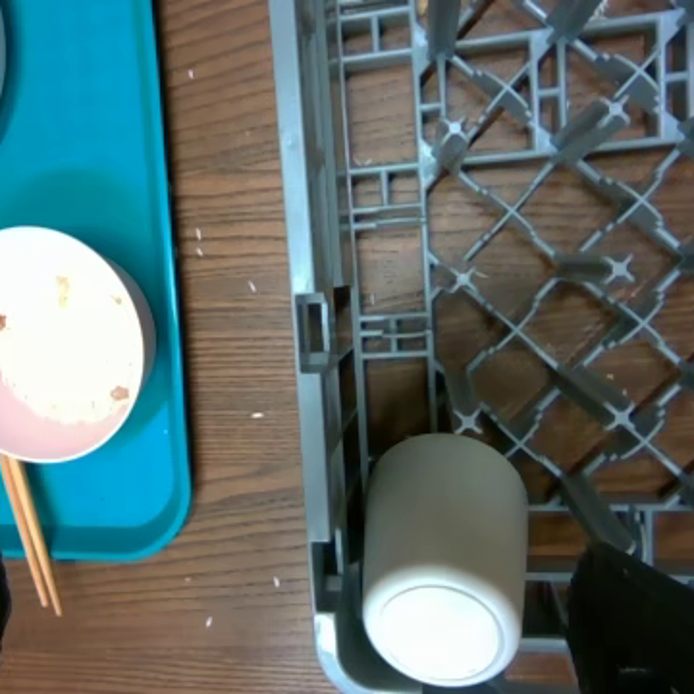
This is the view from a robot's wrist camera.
> How far are the gripper fingertips from the teal tray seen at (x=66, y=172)? Tell me briefly.
Estimated at 30.7 centimeters.
> I want to know the distance between the gripper fingertips and the pink bowl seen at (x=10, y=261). Tell me briefly.
Something like 28.6 centimeters.
